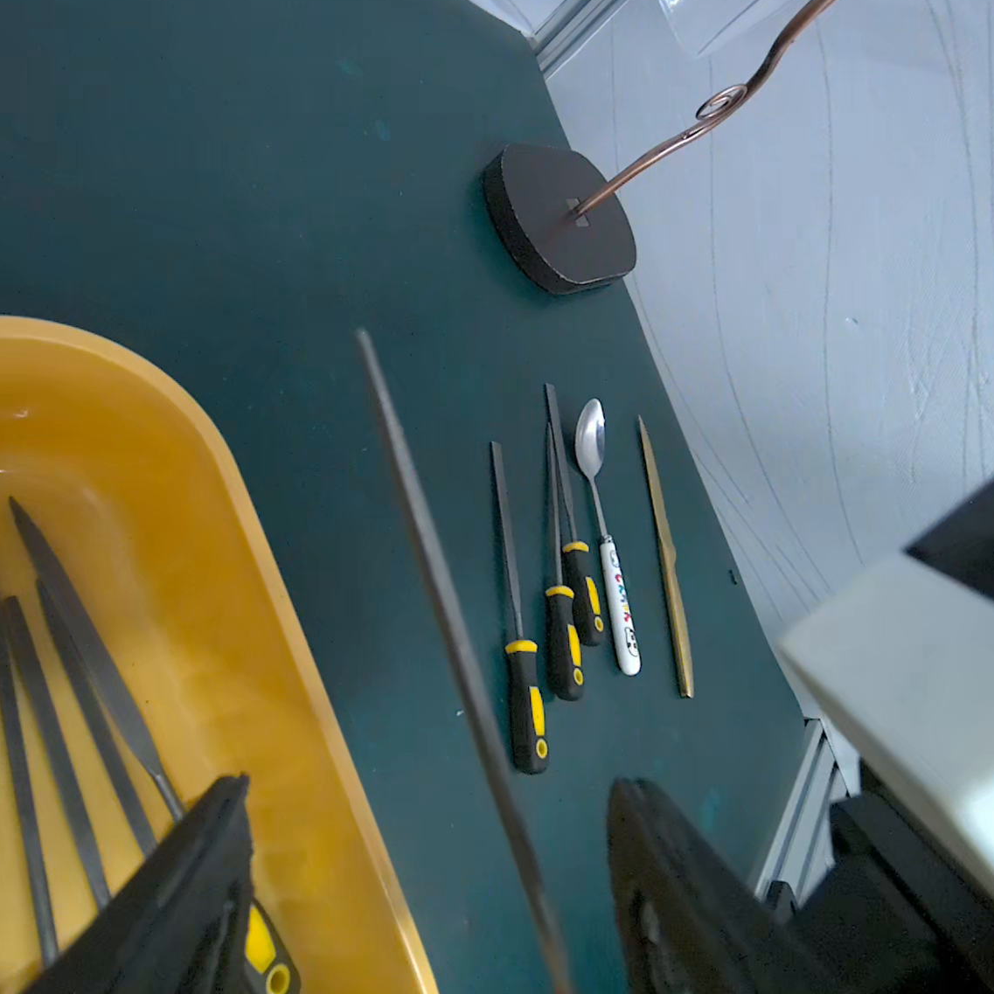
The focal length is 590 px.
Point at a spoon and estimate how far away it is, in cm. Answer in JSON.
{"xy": [589, 429], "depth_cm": 42.0}
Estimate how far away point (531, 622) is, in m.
0.338
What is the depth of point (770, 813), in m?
0.463
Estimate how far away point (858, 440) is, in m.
0.516
